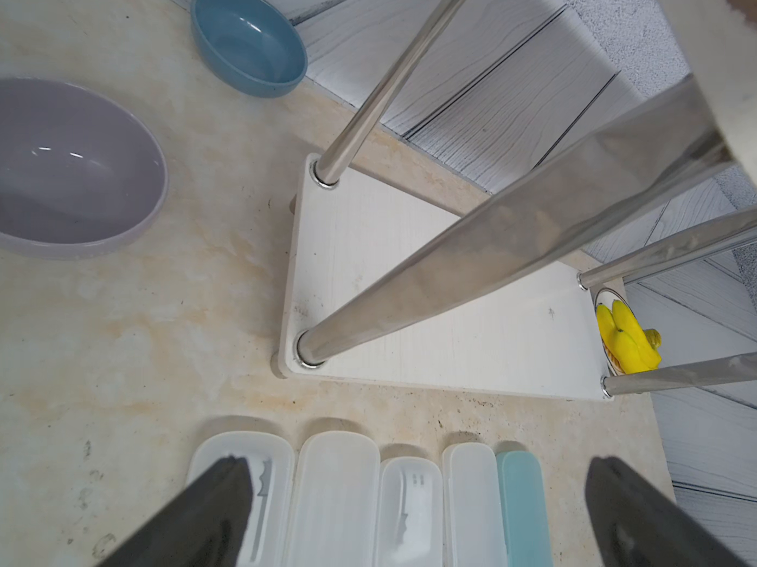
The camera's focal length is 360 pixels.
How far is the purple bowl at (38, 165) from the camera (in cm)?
23.0
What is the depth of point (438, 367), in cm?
36.0
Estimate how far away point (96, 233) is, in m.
0.269
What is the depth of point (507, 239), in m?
0.137
